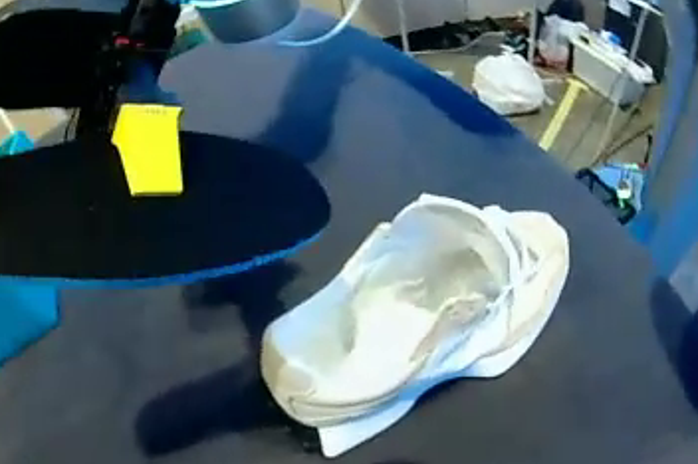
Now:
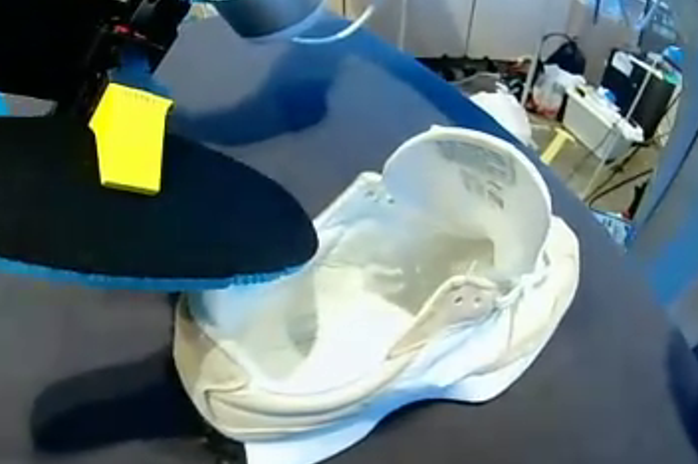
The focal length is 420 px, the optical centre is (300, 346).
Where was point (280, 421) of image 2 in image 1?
[342, 410]
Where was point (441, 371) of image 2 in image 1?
[456, 359]
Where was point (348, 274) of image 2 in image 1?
[380, 292]
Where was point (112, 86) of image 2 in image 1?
moved
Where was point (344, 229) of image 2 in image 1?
[372, 263]
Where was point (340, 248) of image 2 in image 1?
[372, 276]
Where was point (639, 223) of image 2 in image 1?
[651, 175]
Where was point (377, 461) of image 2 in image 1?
[418, 432]
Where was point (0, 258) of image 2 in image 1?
moved
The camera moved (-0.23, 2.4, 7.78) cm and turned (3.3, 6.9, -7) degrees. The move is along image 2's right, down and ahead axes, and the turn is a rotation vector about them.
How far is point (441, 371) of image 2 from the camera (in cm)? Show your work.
Same point in image 1: (456, 359)
Lens distortion: too large to triangulate
Estimated depth ≈ 20.7 cm
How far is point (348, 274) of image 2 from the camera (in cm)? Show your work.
Same point in image 1: (380, 292)
Lens distortion: small
Without the rotation = (380, 292) rotated by (-3.3, -6.9, 7) degrees = (333, 324)
Parallax in y = 324 - 274 = 50 px
Pixels from centre = 324 - 346 = -22 px
Depth = (focal length × move down - pixels from centre × move ahead) / parallax = (420 × 2.4 - (-22) × 7.78) / 50 = (1008 - (-171.16)) / 50 = 1179.16 / 50 = 23.6 cm
